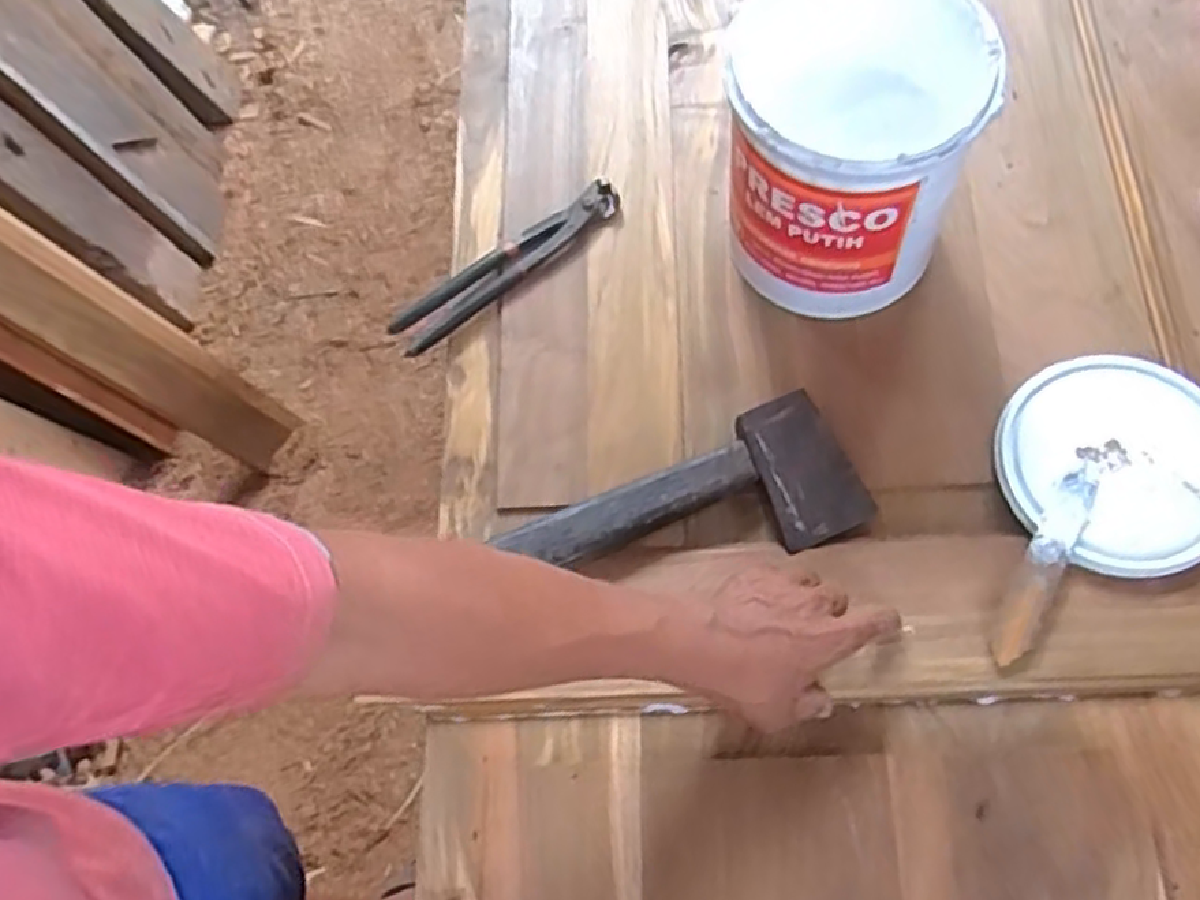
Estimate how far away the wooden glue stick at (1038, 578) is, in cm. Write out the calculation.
Edge pixels: (1090, 461), (998, 670)
Real span ≈ 16.3 cm
Span in the image = √((1090 − 998)² + (670 − 461)²) = 228 px
Focal length ≈ 910 px
Distance from the camera = focal length × real span ÷ span in the image = 910 × 16.3 ÷ 228 = 65.1 cm
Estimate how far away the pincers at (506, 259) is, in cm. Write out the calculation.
Edge pixels: (397, 338), (611, 186)
Real span ≈ 21.9 cm
Span in the image = √((611 − 397)² + (338 − 186)²) = 262 px
Distance from the camera = focal length × real span ÷ span in the image = 910 × 21.9 ÷ 262 = 76.1 cm
